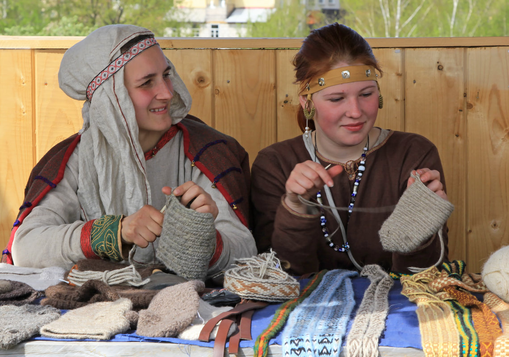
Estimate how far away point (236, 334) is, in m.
2.57
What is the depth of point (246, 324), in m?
2.62
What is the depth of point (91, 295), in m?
2.76
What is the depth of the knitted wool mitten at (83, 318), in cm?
262.6
